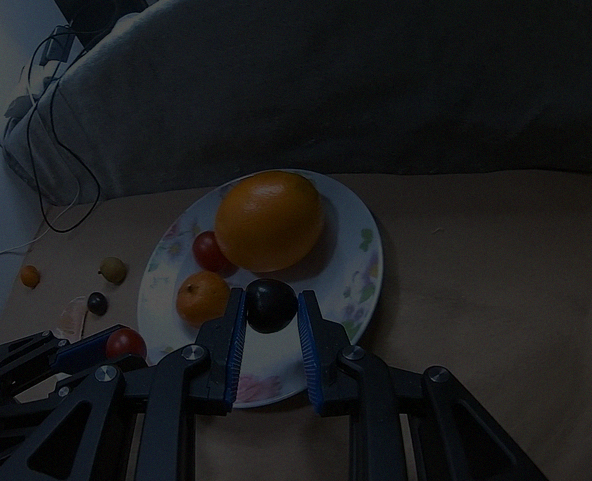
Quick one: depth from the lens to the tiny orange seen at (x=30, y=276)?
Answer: The picture puts the tiny orange seen at (x=30, y=276) at a depth of 302 mm.
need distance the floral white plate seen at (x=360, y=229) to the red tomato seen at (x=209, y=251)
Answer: The red tomato seen at (x=209, y=251) lies at a distance from the floral white plate seen at (x=360, y=229) of about 109 mm.
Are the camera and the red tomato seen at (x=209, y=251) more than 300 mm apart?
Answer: no
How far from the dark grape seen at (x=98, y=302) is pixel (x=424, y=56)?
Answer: A string stretched from pixel (x=424, y=56) to the dark grape seen at (x=98, y=302) would measure 343 mm.
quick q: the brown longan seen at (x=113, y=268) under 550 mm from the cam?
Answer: yes
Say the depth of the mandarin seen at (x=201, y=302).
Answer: The camera sees the mandarin seen at (x=201, y=302) at a depth of 174 mm.
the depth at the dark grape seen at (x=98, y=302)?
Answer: The depth of the dark grape seen at (x=98, y=302) is 233 mm.
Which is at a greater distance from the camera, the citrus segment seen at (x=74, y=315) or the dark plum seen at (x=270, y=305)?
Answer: Of the citrus segment seen at (x=74, y=315) and the dark plum seen at (x=270, y=305), the one sitting further away is the citrus segment.
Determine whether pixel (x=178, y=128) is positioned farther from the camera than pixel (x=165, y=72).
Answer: yes
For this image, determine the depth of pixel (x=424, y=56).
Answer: The range from the camera to pixel (x=424, y=56) is 136 mm.
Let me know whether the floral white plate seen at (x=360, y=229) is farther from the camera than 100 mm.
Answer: yes
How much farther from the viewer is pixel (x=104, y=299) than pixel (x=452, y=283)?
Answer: With pixel (x=452, y=283) set to zero depth, pixel (x=104, y=299) sits at 78 mm.
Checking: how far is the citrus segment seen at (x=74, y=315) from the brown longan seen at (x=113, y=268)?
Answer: From the citrus segment seen at (x=74, y=315) to the brown longan seen at (x=113, y=268) it is 76 mm.
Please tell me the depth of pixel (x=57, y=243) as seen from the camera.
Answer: Pixel (x=57, y=243) sits 352 mm from the camera.
